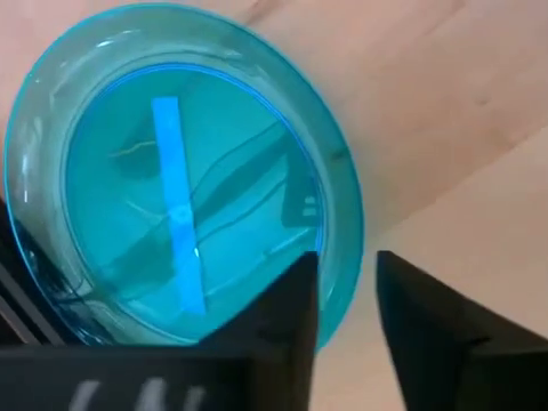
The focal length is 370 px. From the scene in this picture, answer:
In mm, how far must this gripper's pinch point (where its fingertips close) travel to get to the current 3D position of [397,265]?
21

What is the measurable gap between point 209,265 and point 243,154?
0.048m

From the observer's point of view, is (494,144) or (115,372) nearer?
(115,372)

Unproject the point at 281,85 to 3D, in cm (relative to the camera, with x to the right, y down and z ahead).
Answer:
(0.3, -4.2, 13.0)

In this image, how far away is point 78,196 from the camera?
16.4 centimetres

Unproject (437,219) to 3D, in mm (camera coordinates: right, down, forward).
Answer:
(57, 5, 124)

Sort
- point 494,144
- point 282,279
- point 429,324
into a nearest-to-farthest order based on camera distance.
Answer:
1. point 429,324
2. point 282,279
3. point 494,144

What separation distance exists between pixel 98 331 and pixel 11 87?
11.0 centimetres

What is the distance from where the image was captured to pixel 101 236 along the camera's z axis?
16.5 centimetres

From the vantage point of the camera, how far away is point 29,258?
168 mm

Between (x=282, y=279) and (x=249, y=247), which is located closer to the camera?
(x=282, y=279)

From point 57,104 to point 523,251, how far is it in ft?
0.600

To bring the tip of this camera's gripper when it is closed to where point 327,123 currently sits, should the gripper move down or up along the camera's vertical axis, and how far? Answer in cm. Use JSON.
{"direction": "up", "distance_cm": 4.9}

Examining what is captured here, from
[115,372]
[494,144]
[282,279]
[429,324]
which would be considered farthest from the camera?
[494,144]

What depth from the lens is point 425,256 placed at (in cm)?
12.8

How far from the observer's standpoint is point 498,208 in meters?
0.118

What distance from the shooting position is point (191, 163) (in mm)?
146

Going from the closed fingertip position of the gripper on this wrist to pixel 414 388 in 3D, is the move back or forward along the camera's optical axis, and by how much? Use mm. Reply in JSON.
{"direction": "back", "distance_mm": 36}

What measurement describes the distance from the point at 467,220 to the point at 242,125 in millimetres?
87

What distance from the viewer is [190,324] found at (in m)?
0.161

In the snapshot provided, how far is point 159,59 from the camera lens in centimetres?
13.9

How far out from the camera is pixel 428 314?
2.55 inches

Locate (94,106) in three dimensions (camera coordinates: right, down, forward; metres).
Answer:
(-0.070, -0.039, 0.152)

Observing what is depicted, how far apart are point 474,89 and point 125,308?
0.535 feet

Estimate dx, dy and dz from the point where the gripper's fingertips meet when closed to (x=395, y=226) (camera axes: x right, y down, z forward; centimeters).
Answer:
(2.3, -1.3, 2.2)

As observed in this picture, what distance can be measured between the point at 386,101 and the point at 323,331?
91 mm

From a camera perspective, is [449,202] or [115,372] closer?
[115,372]
